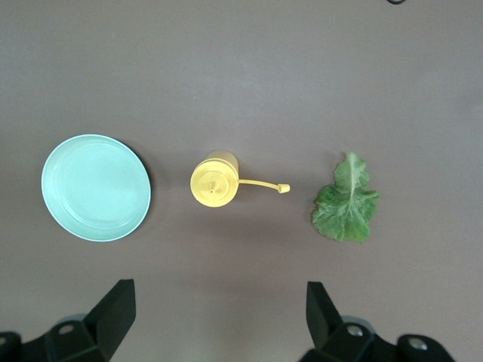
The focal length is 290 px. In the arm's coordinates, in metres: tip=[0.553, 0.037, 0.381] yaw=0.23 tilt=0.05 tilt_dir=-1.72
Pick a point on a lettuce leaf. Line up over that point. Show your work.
Lettuce leaf: pixel (346, 201)
Where the gripper would land: (239, 181)
Offset right in the image ≈ 0.196 m
Offset up in the image ≈ -0.038 m
Image right, in the arm's axes = (cos(yaw), sin(yaw)) = (cos(0.23), sin(0.23)) = (0.974, 0.228)
Image up, in the arm's axes = (-sin(yaw), cos(yaw)) = (-0.228, 0.974)
Move = offset right × image right + offset up × image up = 0.196 × (0.974, 0.228) + (-0.038) × (-0.228, 0.974) = (0.200, 0.008) m
Goal = tip + move = (0.553, 0.037) + (0.200, 0.008) = (0.753, 0.045) m
Length of the move = √(0.200² + 0.008²) = 0.200 m
Lined up before the move (within 0.02 m)? 0.200 ≥ 0.02, so no
